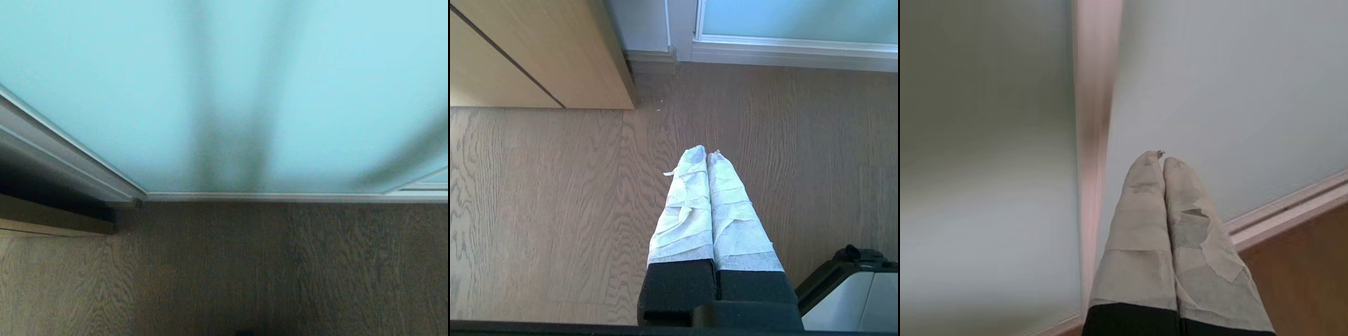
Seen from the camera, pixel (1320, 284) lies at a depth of 0.837 m.
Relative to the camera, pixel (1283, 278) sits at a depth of 0.832 m.
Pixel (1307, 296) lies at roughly 0.821 m from the camera.
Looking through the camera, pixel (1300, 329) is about 0.787 m away.
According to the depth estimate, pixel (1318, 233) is 0.892 m from the camera.
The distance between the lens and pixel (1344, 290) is 0.841 m.
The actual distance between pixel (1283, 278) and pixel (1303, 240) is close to 0.104 m.
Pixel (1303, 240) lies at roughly 0.878 m from the camera.
